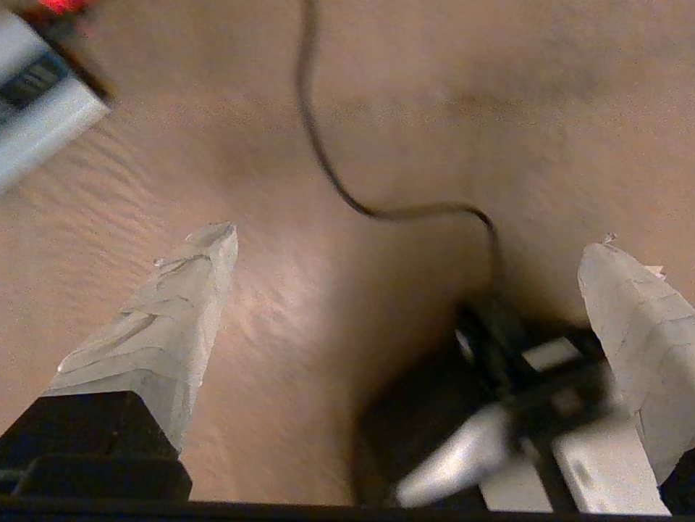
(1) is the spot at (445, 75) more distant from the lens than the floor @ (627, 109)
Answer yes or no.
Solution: No
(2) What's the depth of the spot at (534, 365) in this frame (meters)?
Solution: 0.579 meters
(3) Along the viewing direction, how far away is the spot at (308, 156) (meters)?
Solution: 0.609 meters
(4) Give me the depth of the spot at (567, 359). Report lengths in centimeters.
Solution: 58.2 centimeters
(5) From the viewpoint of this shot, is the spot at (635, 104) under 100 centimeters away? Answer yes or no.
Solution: Yes
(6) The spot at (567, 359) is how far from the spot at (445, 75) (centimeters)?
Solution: 40.2 centimeters
